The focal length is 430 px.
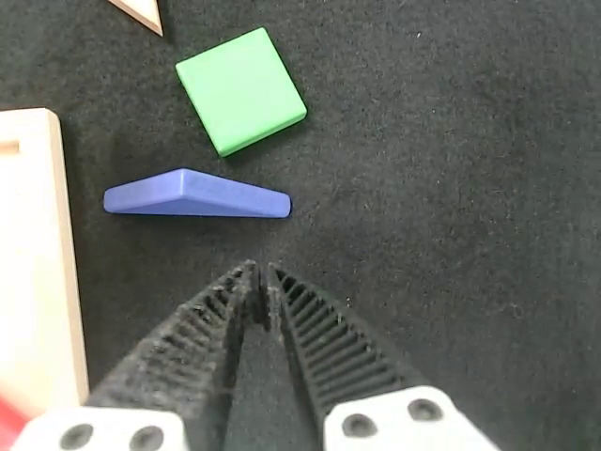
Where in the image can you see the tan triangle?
(141, 12)

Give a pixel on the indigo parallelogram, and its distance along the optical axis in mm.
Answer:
(196, 194), 130 mm

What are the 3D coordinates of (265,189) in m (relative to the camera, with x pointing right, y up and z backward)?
(-0.011, 0.011, -0.154)

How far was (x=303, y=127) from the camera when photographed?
168 mm

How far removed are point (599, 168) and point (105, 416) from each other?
0.642ft

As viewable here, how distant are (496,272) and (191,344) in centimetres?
12.6

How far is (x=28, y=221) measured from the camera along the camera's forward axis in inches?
6.06

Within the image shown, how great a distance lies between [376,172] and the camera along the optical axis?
0.168m

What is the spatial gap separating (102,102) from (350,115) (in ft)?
0.312

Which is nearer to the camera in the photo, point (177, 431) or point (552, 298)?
point (177, 431)

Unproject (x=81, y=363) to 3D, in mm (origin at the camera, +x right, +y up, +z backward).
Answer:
(-76, -51, -152)

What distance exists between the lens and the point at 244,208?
0.145 meters

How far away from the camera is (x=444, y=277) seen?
0.166 m

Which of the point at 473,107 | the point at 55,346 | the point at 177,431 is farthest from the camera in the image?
the point at 473,107

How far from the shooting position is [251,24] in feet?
0.556

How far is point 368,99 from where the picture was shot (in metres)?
0.171

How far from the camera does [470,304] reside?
0.545 ft

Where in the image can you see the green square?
(240,89)

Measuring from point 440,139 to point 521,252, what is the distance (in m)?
0.055

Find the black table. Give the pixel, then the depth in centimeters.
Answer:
[451, 187], 17.0 centimeters

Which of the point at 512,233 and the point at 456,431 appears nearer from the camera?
the point at 456,431
